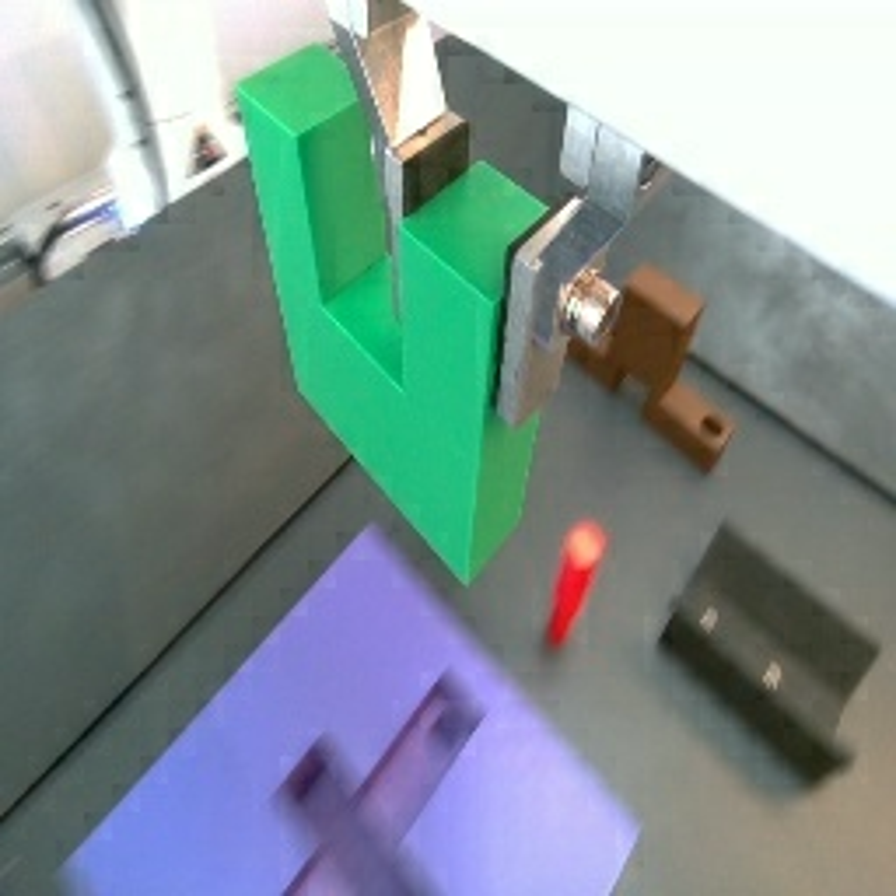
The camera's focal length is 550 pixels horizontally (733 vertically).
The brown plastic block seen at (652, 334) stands 100 millimetres high.
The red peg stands 101 millimetres high.
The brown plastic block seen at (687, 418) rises 30 millimetres from the table.
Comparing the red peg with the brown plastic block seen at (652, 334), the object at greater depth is the brown plastic block.
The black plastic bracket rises 49 millimetres from the table.
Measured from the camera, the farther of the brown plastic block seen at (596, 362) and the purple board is the brown plastic block.
